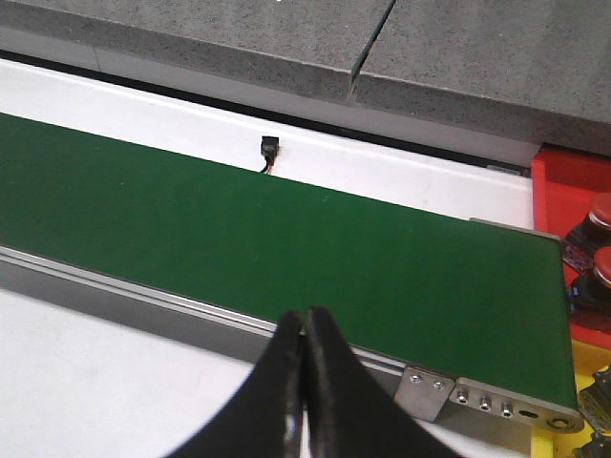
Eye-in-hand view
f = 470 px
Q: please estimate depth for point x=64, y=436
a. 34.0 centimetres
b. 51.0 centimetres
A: a
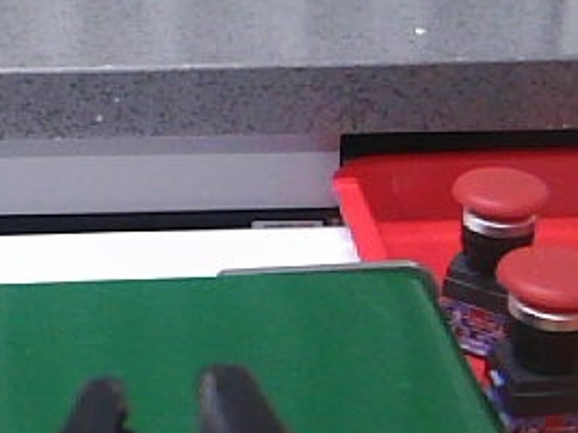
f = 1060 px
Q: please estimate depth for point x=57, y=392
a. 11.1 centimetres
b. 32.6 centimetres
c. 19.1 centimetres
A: b
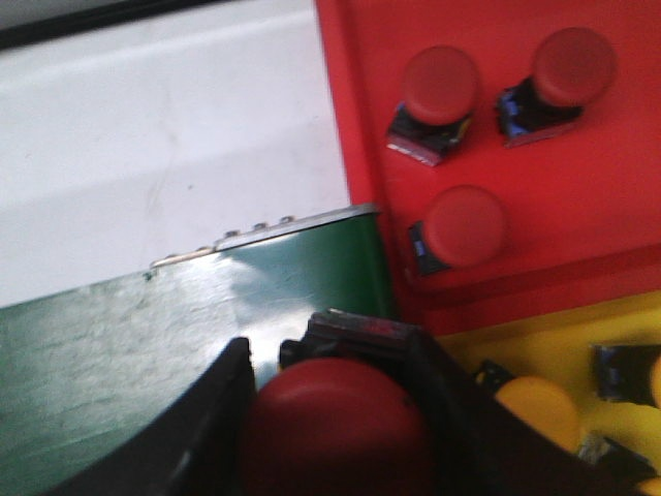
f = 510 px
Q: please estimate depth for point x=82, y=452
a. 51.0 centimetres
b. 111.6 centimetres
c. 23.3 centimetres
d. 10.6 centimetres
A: c
